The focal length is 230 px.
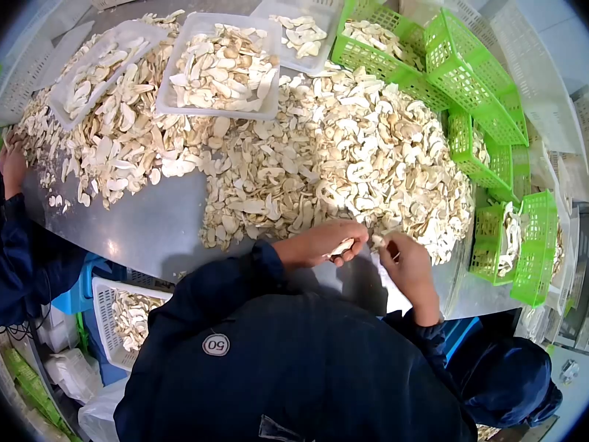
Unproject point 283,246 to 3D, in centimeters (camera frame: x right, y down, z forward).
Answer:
(-1.5, 3.7, 32.7)

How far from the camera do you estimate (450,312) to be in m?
0.47

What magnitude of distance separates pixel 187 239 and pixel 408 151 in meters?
0.45

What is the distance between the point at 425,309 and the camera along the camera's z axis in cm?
29.2

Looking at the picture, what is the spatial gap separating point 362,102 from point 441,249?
1.269ft

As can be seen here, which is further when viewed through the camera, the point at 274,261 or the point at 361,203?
the point at 361,203

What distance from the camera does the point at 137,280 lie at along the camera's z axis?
84.2cm

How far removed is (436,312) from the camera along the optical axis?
0.961ft

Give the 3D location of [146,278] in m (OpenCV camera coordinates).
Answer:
(-0.725, 0.284, 0.905)

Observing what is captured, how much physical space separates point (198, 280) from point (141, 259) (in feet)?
0.54

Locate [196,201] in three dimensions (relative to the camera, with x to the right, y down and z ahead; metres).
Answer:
(-0.171, -0.035, 0.368)

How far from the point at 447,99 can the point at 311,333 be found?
55.8 centimetres

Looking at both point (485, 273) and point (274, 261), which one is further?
point (485, 273)

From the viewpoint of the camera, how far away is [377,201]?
1.362 ft

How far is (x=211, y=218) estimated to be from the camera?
0.37m

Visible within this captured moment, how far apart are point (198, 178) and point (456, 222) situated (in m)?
0.58

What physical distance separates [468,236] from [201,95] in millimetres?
698

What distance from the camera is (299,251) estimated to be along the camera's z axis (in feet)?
1.08

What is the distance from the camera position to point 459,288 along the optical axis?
18.86 inches

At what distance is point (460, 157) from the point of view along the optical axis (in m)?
0.41
